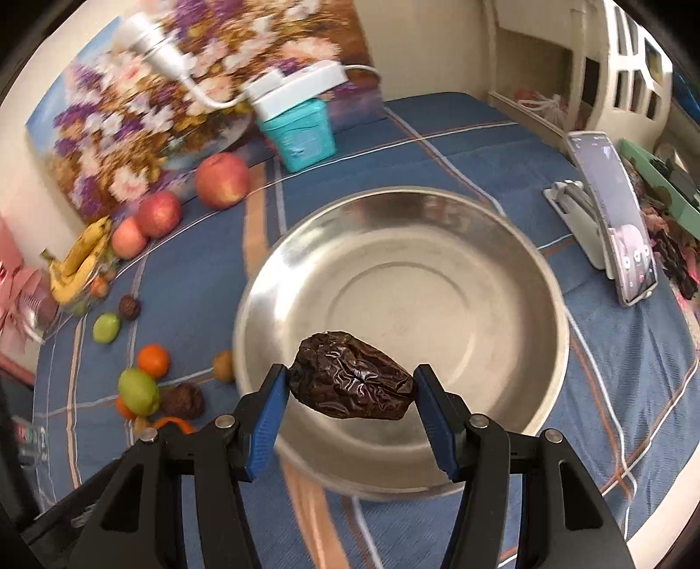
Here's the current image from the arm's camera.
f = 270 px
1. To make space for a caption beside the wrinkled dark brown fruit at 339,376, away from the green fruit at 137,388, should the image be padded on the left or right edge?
Right.
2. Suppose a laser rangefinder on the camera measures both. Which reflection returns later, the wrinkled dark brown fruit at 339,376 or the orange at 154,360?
The orange.
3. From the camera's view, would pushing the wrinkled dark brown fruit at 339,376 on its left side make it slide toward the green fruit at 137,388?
No.
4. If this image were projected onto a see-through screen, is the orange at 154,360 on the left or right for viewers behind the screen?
Right.
